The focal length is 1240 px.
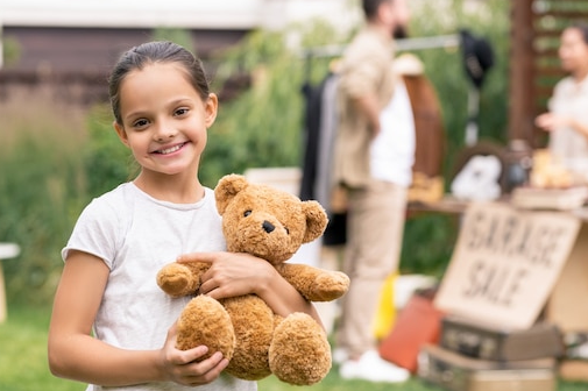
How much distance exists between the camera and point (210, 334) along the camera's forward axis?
81.2 inches

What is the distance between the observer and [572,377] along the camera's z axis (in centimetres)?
644

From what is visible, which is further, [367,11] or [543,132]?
[543,132]

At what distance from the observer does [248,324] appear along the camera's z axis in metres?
2.18

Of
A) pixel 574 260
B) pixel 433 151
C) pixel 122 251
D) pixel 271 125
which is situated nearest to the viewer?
pixel 122 251

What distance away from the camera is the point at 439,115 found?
808cm

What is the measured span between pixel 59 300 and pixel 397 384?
429cm

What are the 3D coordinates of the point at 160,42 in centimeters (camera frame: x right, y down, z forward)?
(-25, -28, 227)

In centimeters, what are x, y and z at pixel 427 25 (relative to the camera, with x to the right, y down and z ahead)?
(116, -147, 1067)

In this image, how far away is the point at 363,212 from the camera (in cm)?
657

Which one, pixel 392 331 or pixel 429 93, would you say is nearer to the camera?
pixel 392 331

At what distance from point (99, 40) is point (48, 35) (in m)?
0.61

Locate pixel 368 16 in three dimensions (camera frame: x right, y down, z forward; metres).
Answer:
(0.40, -0.95, 6.59)

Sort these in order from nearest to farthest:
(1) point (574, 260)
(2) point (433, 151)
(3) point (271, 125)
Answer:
(1) point (574, 260) < (2) point (433, 151) < (3) point (271, 125)

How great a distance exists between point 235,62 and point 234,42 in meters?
2.83

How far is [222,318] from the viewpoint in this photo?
2.08 metres

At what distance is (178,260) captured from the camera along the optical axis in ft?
7.13

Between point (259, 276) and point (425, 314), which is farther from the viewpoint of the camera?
point (425, 314)

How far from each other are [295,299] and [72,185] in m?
7.25

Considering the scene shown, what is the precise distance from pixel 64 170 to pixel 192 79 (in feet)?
23.7

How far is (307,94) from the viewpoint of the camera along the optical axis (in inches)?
278

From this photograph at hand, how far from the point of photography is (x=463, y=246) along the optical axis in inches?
267

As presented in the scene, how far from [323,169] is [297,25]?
5.04 metres
